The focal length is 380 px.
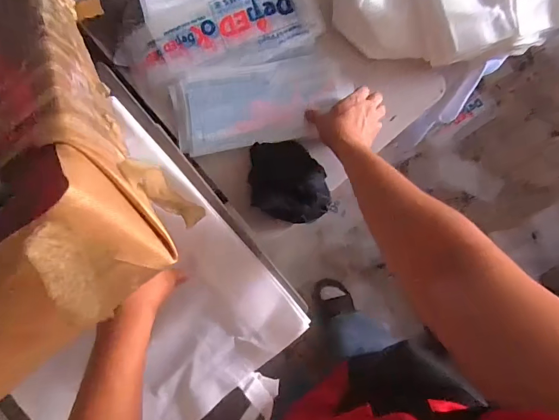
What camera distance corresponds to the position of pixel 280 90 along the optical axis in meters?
0.619

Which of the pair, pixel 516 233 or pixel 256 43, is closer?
pixel 256 43

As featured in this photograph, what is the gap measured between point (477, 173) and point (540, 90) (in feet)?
1.063

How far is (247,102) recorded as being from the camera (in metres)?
0.624

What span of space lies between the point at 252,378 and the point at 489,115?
118.8 cm

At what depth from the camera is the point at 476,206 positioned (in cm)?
137.5

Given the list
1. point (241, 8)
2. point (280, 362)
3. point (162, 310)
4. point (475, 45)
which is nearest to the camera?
point (162, 310)

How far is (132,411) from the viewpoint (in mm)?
324

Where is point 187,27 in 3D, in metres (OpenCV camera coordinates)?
(-0.151, -0.298, 0.622)

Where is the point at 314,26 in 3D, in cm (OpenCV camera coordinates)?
(5.6, -29.6, 61.4)

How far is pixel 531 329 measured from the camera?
0.239 m

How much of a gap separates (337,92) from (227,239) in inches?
11.91

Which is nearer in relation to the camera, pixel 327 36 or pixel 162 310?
pixel 162 310

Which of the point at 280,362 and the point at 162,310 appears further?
the point at 280,362

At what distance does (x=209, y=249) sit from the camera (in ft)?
1.660

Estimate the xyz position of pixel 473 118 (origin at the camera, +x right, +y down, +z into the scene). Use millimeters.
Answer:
(652, -305, 1276)

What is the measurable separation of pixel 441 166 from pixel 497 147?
18.7cm

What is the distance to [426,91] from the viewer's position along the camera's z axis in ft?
2.041

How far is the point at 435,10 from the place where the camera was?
0.570 metres

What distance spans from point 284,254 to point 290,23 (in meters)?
0.869

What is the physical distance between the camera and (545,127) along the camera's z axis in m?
1.289

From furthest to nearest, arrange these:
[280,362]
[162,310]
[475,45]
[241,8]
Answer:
[280,362] → [241,8] → [475,45] → [162,310]

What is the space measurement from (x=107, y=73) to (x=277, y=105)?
253mm
